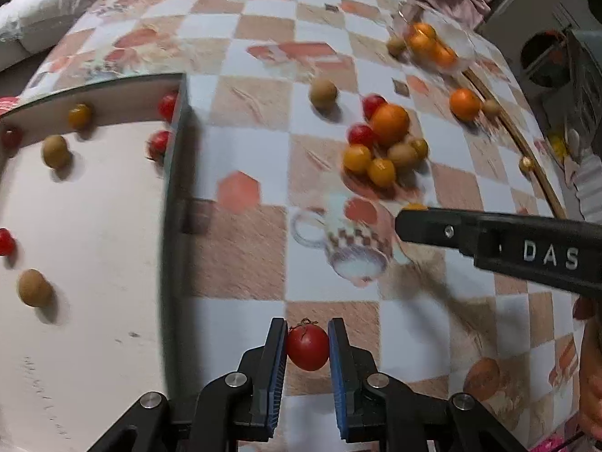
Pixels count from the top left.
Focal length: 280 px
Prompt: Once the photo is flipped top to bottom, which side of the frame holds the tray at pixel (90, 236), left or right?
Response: left

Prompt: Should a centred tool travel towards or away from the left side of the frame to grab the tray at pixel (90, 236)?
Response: towards

